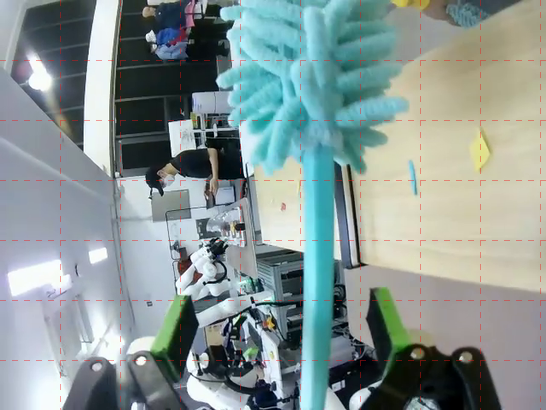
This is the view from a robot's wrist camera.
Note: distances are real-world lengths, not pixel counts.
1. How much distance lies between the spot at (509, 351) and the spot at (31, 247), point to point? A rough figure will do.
The spot at (509, 351) and the spot at (31, 247) sit about 10 feet from each other.
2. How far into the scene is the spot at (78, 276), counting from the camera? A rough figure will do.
The range from the camera to the spot at (78, 276) is 11 feet.
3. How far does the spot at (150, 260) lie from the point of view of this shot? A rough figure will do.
The depth of the spot at (150, 260) is 20 feet.
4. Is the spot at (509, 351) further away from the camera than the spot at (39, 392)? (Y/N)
N
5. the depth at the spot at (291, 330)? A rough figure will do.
The estimated depth of the spot at (291, 330) from the camera is 8 feet.
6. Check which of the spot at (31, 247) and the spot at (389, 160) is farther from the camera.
Measured from the camera, the farther of the spot at (31, 247) and the spot at (389, 160) is the spot at (31, 247).
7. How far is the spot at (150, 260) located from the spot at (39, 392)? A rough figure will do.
The real-world distance between the spot at (150, 260) and the spot at (39, 392) is approximately 15 feet.
